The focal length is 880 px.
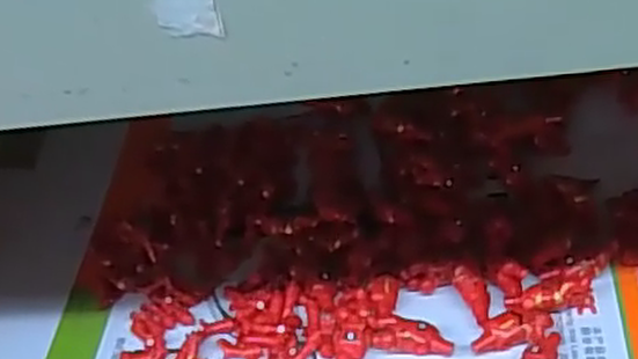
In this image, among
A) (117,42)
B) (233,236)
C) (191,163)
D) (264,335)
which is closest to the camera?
(117,42)

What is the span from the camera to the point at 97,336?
0.469m

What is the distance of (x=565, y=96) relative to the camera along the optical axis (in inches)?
20.70

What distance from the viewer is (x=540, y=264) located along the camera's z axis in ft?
1.432

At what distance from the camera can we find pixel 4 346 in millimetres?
472

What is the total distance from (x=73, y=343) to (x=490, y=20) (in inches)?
12.65

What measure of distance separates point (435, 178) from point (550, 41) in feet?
0.850

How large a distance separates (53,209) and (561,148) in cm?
30.3

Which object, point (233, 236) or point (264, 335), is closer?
point (264, 335)

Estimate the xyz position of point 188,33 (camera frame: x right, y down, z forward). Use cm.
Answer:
(-3.4, -3.8, 23.5)

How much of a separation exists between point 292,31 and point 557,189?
0.274 m

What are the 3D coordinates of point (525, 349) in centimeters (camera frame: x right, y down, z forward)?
(9.7, 8.0, 40.4)

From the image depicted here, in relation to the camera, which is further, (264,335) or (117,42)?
(264,335)

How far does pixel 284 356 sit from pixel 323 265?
0.055m

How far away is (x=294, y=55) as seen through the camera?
0.239 m

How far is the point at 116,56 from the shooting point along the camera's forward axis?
0.800ft

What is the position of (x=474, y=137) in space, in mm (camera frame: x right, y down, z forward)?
(91, -25, 503)

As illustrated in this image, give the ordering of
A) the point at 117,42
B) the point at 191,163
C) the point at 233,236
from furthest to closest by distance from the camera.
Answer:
1. the point at 191,163
2. the point at 233,236
3. the point at 117,42

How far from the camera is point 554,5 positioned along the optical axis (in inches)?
8.68

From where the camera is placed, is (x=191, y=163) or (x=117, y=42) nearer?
(x=117, y=42)

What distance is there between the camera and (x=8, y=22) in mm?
240

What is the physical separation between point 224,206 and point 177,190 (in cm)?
3.3

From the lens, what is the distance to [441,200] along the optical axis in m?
0.473
